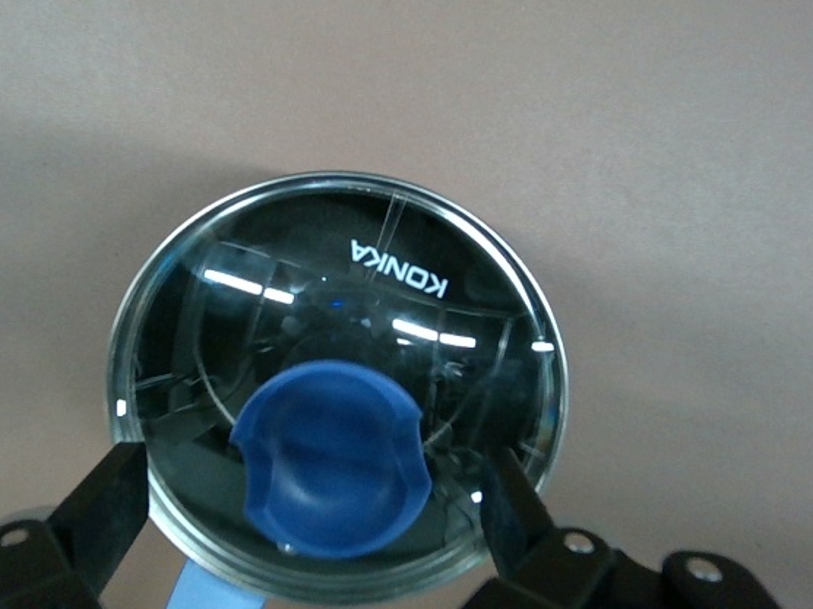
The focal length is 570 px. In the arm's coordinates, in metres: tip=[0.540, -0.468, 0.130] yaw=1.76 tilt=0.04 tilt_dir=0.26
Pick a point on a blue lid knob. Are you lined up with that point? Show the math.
Blue lid knob: at (334, 459)
Going straight down, the gripper lands at: (315, 476)
Error right in the picture: about 0.006 m
Error up in the picture: about 0.005 m
Picture right, in the arm's axes = (cos(yaw), sin(yaw)) = (cos(1.76), sin(1.76)) = (-0.188, 0.982)
Picture up, in the arm's axes = (-sin(yaw), cos(yaw)) = (-0.982, -0.188)
Move = error right * picture right + error up * picture up = 0.006 * (-0.188, 0.982) + 0.005 * (-0.982, -0.188) = (-0.006, 0.005) m
Target = tip + move = (0.540, -0.468) + (-0.006, 0.005) = (0.534, -0.463) m
Length of the move = sqrt((-0.006)^2 + 0.005^2) = 0.008 m
Lined up (within 0.02 m)? 0.008 < 0.02, so yes
